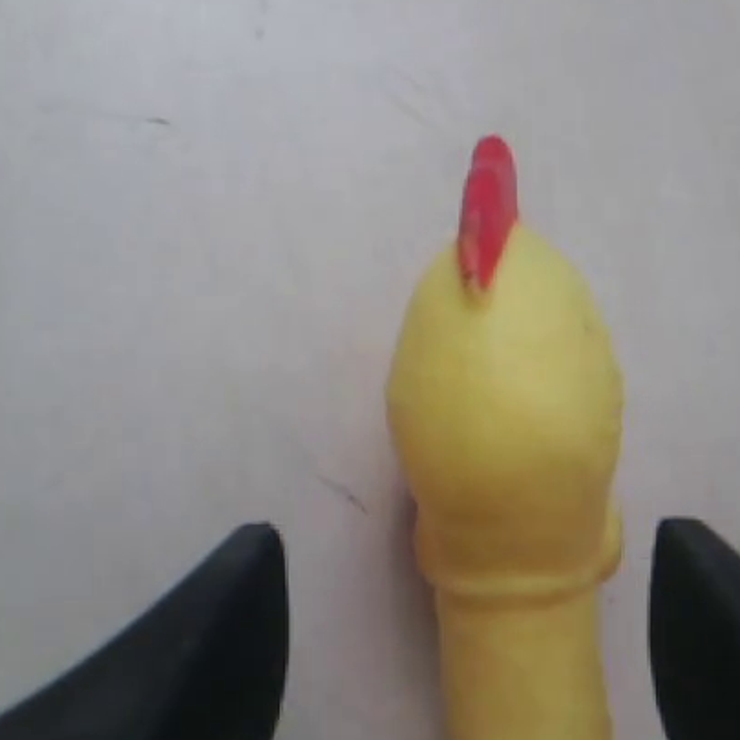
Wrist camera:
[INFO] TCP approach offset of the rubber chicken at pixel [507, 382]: 1.3 cm
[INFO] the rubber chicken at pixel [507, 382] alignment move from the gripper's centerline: right by 0.6 cm and up by 2.4 cm
